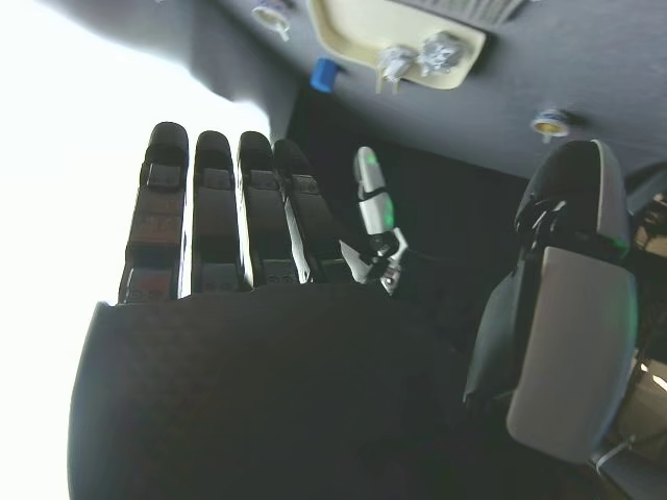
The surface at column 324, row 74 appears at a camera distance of 51.0 cm.
